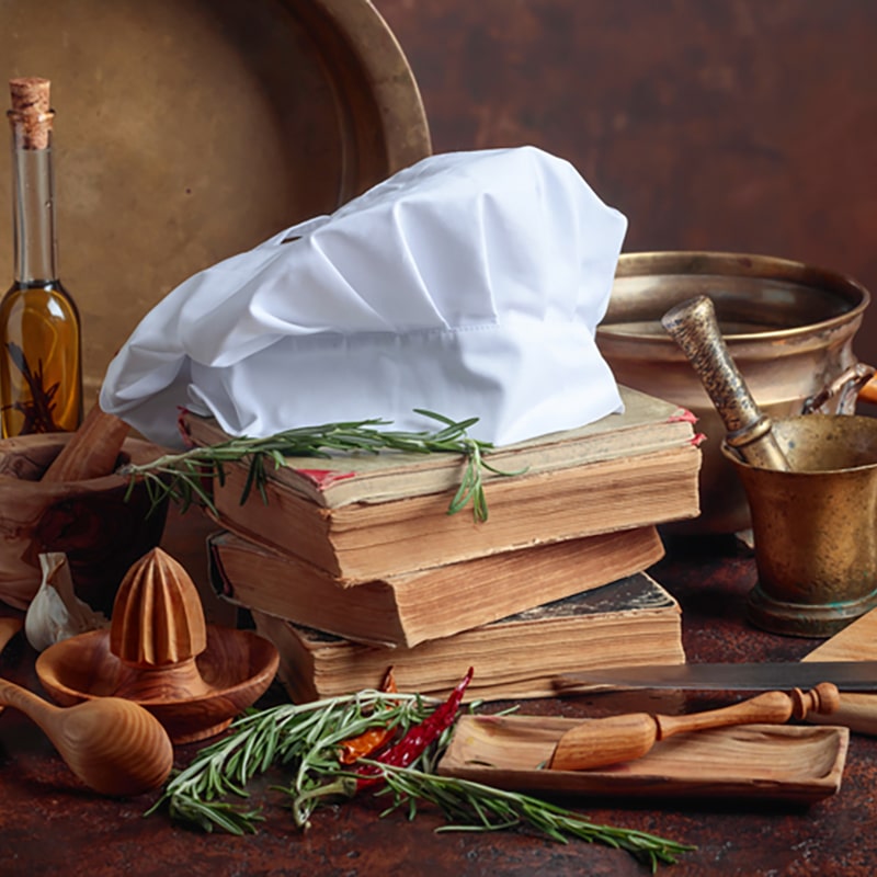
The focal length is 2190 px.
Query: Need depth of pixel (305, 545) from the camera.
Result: The camera is 45 in from pixel (305, 545).
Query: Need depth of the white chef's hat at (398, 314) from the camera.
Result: The camera is 47 in from the white chef's hat at (398, 314).
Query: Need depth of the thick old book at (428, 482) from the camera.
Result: The camera is 45 in from the thick old book at (428, 482).
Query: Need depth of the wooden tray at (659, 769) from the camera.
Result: The camera is 43 in from the wooden tray at (659, 769).
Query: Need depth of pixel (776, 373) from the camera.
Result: The camera is 54 in from pixel (776, 373).
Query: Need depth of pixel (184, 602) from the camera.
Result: The camera is 44 in from pixel (184, 602).
